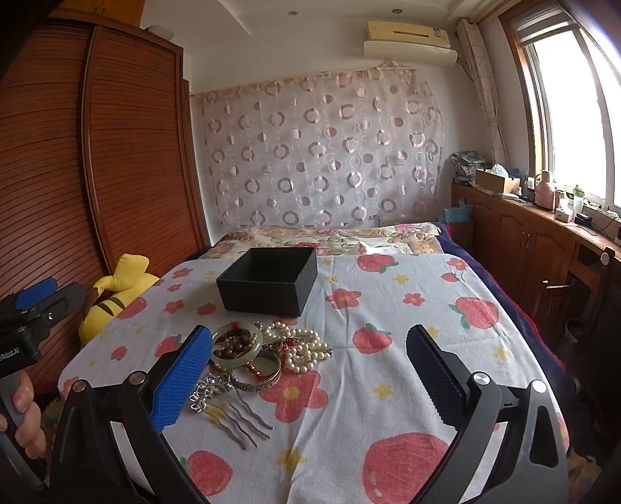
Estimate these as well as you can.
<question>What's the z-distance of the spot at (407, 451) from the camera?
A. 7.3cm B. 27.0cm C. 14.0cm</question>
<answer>C</answer>
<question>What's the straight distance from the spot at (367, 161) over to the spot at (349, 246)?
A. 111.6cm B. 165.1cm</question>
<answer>A</answer>
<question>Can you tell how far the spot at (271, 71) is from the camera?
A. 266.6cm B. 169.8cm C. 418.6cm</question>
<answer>B</answer>
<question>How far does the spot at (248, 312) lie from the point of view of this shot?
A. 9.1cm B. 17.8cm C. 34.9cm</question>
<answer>C</answer>
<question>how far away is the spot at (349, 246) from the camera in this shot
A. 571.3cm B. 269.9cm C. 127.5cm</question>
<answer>C</answer>
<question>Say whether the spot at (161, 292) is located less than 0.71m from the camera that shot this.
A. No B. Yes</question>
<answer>B</answer>
